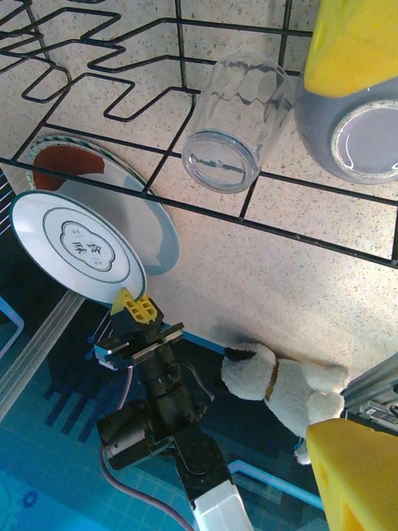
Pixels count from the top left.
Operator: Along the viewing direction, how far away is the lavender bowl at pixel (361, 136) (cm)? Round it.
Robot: Roughly 19 centimeters
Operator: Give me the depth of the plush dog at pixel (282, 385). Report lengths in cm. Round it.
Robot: Roughly 61 centimeters
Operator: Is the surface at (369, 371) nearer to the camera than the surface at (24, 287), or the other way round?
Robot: The surface at (369, 371)
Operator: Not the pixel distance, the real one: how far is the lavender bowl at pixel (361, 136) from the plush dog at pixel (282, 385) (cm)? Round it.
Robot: Roughly 52 centimeters
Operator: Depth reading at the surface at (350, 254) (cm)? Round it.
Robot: Roughly 23 centimeters
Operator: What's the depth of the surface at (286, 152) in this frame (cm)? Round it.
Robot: Roughly 32 centimeters
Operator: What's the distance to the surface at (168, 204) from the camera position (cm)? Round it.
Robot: Roughly 26 centimeters
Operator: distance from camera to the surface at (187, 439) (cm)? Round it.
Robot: Roughly 40 centimeters
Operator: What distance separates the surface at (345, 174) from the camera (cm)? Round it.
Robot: Roughly 21 centimeters
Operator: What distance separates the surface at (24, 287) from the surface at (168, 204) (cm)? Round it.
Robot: Roughly 58 centimeters
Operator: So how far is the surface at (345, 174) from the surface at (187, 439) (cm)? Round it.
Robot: Roughly 35 centimeters
